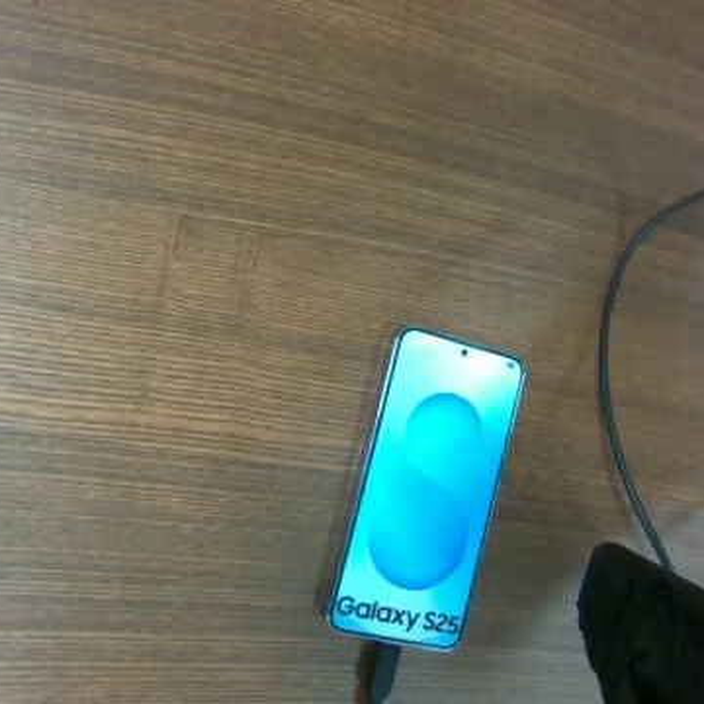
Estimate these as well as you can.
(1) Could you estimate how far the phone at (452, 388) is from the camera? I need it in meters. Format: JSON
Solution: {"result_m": 0.304}
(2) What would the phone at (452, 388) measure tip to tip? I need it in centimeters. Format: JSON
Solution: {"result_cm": 14.6}
